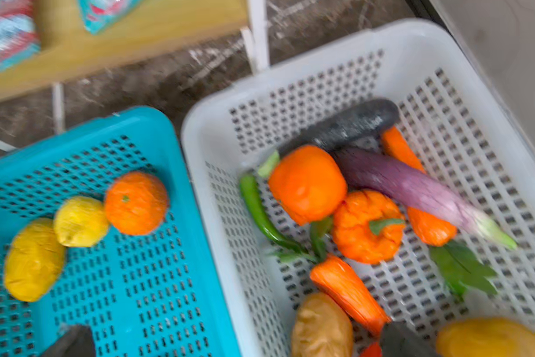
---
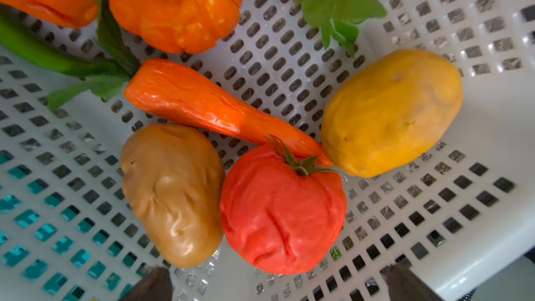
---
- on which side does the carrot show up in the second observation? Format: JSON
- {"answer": "left"}
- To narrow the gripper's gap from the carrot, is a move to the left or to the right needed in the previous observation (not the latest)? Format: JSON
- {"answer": "right"}
